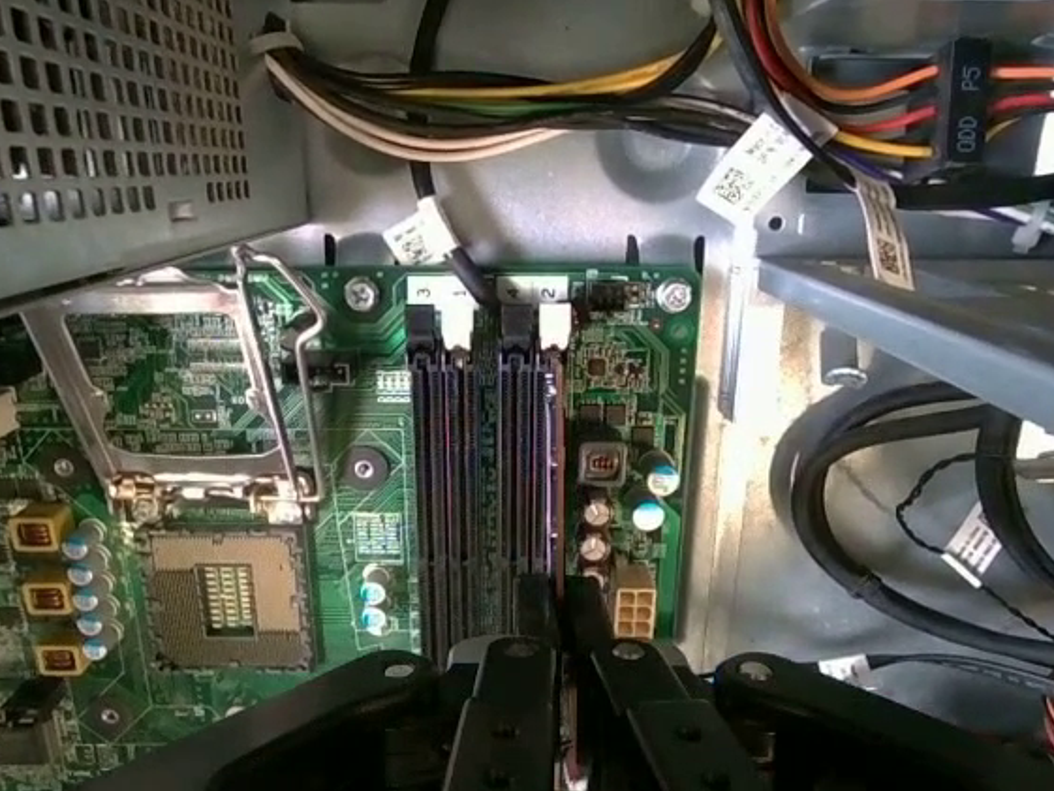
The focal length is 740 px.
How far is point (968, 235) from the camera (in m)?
0.170
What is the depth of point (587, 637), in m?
0.133
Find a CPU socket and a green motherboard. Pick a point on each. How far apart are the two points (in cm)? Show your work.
CPU socket: pixel (228, 598), depth ≈ 19.4 cm
Green motherboard: pixel (365, 425), depth ≈ 18.1 cm
Gap in the image plane ≈ 6.0 cm
Depth gap = 19.4 - 18.1 = 1.3 cm
Total distance = sqrt(gap in the image plane^2 + depth gap^2) = sqrt(6.0^2 + 1.3^2) = 6.1 cm
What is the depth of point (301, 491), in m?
0.180
